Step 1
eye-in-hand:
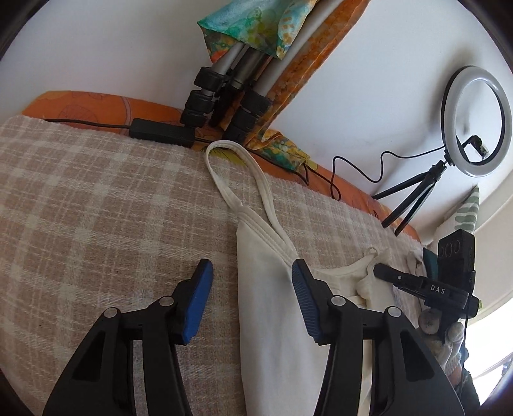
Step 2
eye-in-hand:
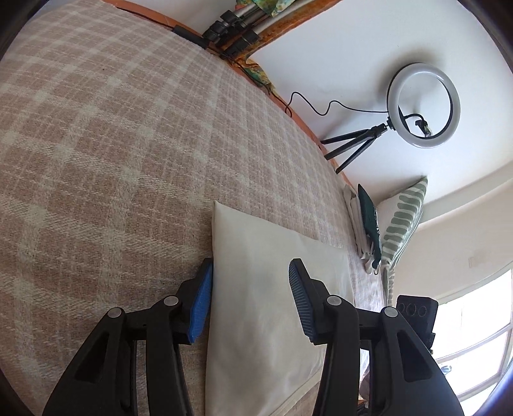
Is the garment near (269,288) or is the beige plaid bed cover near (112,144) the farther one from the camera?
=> The garment
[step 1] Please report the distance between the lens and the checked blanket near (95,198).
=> 97 mm
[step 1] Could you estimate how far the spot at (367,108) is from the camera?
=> 215 mm
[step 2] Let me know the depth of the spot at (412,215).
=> 685 mm
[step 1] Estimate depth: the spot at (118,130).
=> 137 mm
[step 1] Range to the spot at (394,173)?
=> 324 mm
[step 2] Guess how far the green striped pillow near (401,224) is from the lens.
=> 707 mm
